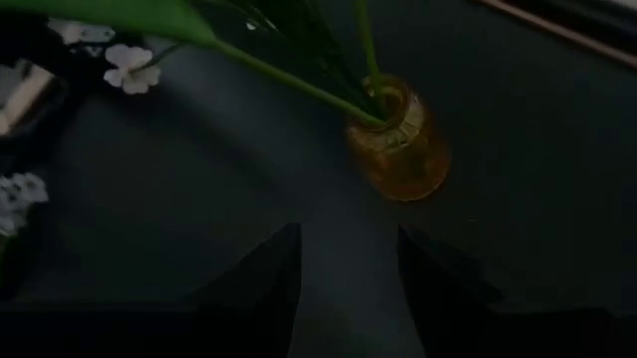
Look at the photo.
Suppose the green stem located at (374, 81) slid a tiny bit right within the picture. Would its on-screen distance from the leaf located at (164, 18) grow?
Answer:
yes
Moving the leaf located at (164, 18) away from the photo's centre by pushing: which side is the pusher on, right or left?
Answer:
right
